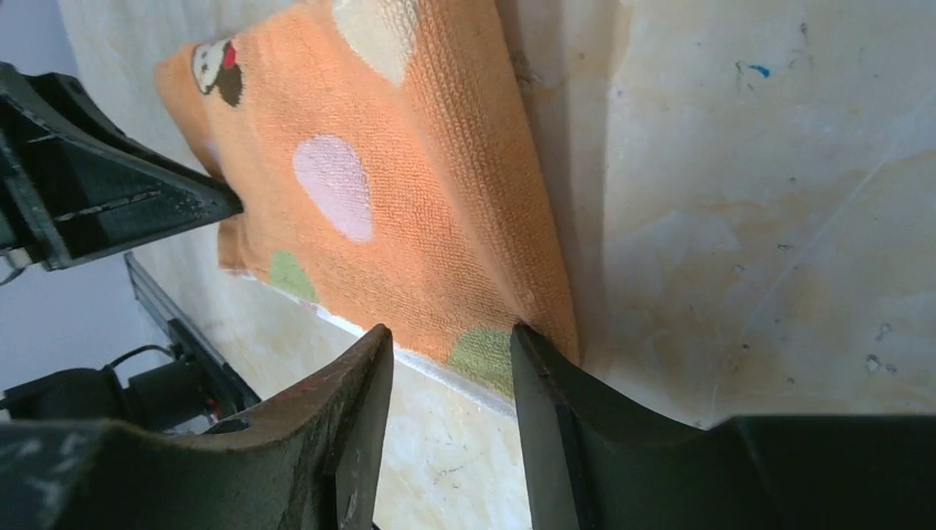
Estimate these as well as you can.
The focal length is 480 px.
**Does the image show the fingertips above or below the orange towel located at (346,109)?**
Below.

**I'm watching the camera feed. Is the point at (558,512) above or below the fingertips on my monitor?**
Below.

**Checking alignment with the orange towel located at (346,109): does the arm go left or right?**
Left.

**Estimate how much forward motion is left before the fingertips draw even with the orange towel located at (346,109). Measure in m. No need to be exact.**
0.07 meters.

